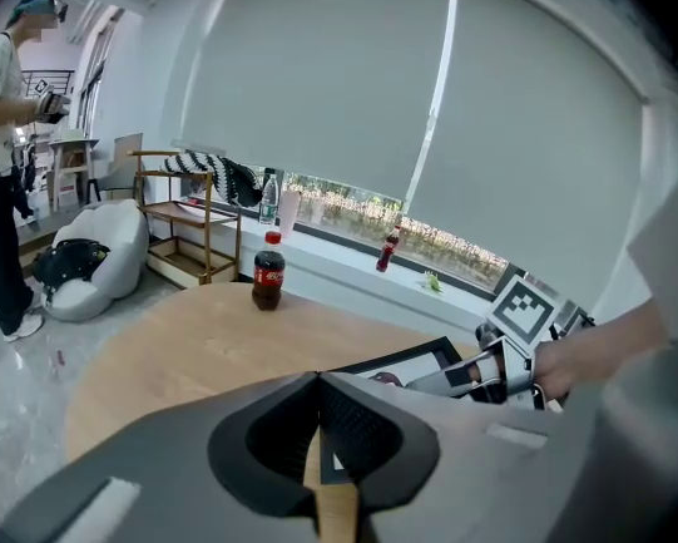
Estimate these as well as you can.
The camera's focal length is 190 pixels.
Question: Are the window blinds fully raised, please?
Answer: No, the blinds are mostly lowered.

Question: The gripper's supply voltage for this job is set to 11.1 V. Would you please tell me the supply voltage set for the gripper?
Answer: 11.1 V

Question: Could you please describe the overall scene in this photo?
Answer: A gripper is held over a light wooden table in a bright room with large, mostly lowered window blinds. A bottle of dark drink stands on the table, and more bottles sit along the windowsill. A person stands at the left, near a pale cushioned seat and a wooden shelf cart, while an arm with another device reaches in from the right.

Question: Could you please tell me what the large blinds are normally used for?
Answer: Blocking sunlight and giving privacy

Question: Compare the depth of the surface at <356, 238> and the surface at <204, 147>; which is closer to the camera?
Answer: The surface at <204, 147>.

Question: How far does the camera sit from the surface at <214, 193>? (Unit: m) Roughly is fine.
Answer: About 1.30 meters.

